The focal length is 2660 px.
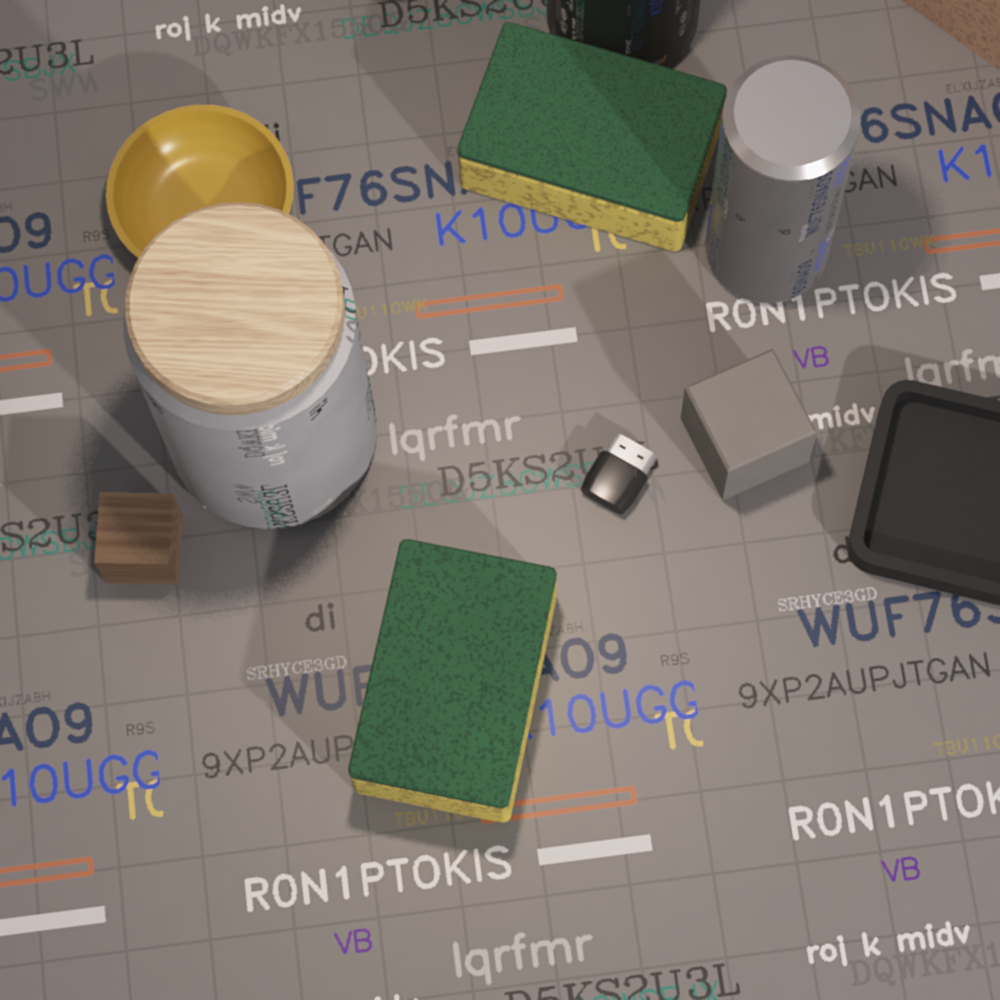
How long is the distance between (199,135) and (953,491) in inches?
14.17

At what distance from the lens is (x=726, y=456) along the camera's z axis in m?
1.078

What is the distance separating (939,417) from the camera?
1121 mm

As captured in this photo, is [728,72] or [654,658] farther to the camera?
[728,72]

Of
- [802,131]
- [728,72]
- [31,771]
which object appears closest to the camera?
[802,131]

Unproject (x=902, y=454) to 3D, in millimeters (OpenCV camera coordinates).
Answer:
(169, -19, 1117)

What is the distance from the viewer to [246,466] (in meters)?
1.031

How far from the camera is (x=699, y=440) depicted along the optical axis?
1.106m

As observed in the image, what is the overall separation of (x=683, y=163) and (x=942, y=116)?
12.8cm

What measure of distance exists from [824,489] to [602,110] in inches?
7.34

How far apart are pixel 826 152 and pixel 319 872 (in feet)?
1.146

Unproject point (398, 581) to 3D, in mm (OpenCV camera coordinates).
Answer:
(-41, 33, 1070)

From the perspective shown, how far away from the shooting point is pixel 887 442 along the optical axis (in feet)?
3.669

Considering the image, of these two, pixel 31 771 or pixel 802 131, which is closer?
pixel 802 131

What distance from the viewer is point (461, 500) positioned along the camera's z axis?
1.117 m

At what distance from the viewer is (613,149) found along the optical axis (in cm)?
112.3

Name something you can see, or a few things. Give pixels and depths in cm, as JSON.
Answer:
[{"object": "sponge", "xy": [453, 680], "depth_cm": 105.7}, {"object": "block", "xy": [747, 424], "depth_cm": 108.2}]

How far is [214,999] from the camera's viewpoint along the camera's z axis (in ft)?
3.464
